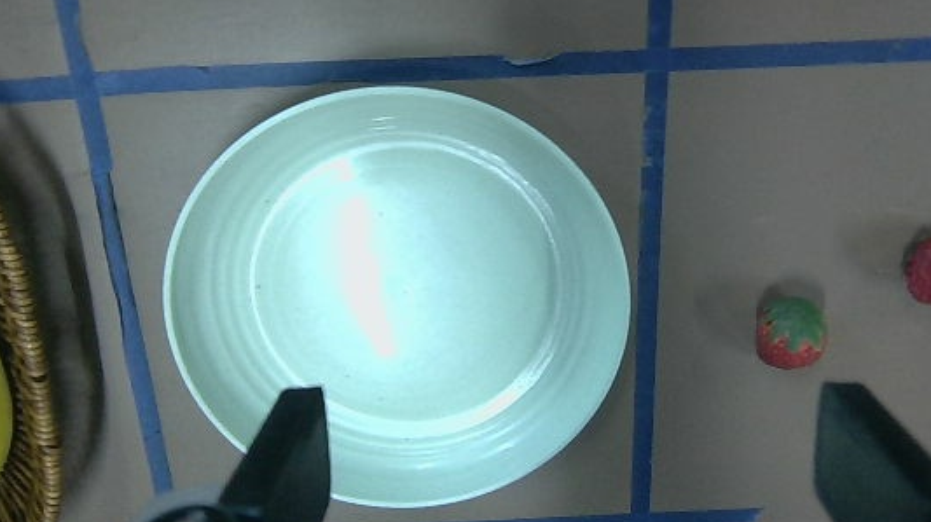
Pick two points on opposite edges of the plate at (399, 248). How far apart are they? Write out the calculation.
Physical size ≈ 19.5 cm
Opposite edges: (194, 190), (602, 397)
Apparent size = √((602 − 194)² + (397 − 190)²) = 458 px
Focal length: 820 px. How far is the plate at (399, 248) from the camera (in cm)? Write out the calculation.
Distance = focal length × physical size / apparent size = 820 × 19.5 / 458 = 34.9 cm
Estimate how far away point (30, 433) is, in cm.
35.5
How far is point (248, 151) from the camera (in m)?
0.325
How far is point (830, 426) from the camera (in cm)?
13.8
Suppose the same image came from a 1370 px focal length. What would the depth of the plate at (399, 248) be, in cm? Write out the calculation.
Distance = focal length × physical size / apparent size = 1370 × 19.5 / 458 = 58.3 cm
